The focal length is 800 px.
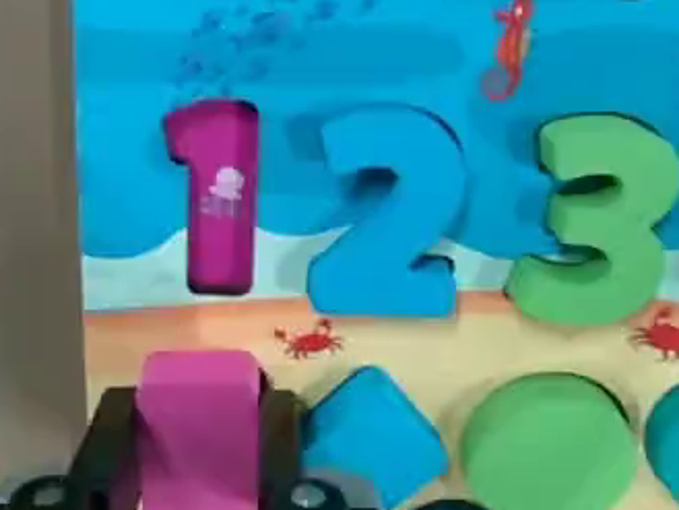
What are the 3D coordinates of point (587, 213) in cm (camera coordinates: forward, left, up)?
(14.7, -4.3, 0.8)

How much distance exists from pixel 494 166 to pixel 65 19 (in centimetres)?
8.2

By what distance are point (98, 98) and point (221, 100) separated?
0.86 inches

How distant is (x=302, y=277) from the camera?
15.4cm

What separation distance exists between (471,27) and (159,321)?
7.9 cm

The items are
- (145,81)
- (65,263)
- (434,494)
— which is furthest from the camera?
(434,494)

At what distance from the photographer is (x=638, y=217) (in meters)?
0.15

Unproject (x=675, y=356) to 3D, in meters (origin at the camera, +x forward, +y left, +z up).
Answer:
(0.167, -0.065, -0.019)

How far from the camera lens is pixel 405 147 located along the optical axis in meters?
0.14

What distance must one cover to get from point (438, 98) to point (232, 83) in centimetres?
3.6

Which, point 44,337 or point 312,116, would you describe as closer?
point 312,116

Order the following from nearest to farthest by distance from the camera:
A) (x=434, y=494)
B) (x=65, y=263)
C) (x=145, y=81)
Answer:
1. (x=145, y=81)
2. (x=65, y=263)
3. (x=434, y=494)

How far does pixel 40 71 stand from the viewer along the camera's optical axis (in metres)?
0.14

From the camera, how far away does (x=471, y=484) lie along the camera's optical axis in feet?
0.56

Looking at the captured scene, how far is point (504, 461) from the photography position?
6.64 inches

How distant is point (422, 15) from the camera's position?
136 millimetres

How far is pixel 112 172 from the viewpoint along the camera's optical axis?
5.58 inches

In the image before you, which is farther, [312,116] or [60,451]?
[60,451]

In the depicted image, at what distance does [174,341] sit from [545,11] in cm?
9.2

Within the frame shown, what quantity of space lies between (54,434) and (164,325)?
0.04 metres

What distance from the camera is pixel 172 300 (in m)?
0.15

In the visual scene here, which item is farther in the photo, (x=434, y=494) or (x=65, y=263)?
(x=434, y=494)

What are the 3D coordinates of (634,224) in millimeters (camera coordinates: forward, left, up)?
(148, -52, 6)
